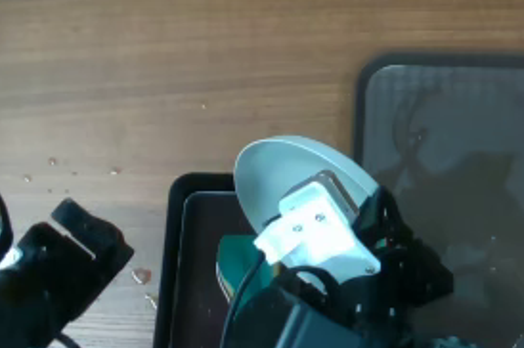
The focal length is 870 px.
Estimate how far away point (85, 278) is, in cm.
65.4
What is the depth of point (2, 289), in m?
0.579
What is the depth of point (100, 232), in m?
0.668
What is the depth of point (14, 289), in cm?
58.9
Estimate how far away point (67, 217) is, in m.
0.673
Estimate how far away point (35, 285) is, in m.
0.615
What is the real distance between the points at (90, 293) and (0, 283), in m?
0.080
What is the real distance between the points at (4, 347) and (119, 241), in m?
0.182
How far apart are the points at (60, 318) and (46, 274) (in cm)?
3.4
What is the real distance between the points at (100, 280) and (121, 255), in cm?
2.7
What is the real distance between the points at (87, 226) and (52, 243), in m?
0.030
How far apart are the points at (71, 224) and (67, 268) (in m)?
0.040
